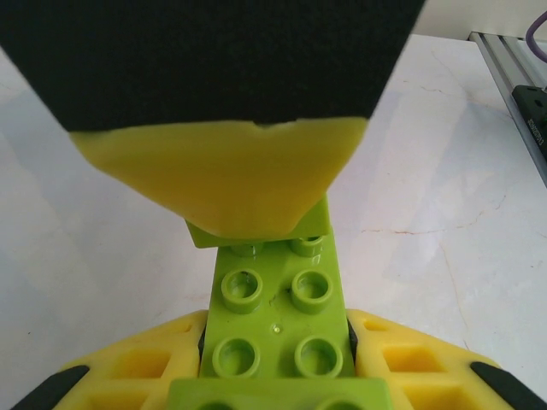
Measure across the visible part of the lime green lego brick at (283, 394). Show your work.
True span ≈ 3.3 cm
Opposite edges: (169, 394), (388, 394)
Apparent span = 388 - 169 = 219 px
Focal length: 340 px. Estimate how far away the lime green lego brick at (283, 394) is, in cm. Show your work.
Distance = focal length * true span / apparent span = 340 * 3.3 / 219 = 5.1 cm
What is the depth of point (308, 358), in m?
0.068
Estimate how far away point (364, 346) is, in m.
0.069
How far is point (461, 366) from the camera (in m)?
0.061
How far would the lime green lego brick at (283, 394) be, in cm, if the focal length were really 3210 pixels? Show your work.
Distance = focal length * true span / apparent span = 3210 * 3.3 / 219 = 48.4 cm
